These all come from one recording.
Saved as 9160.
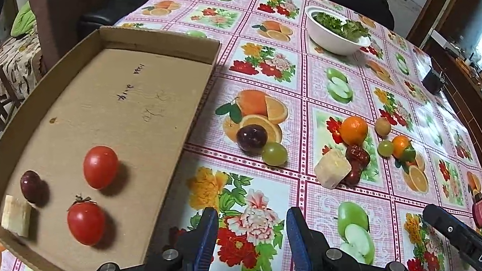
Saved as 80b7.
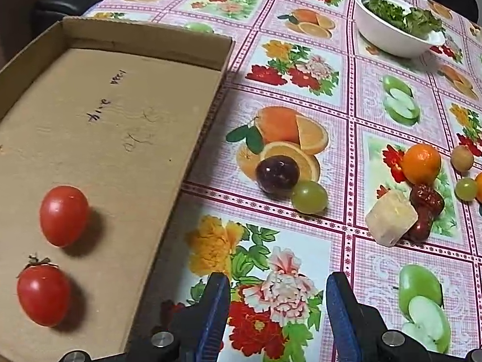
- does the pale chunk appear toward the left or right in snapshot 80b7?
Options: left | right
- right
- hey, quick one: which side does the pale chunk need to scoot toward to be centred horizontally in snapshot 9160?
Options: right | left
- left
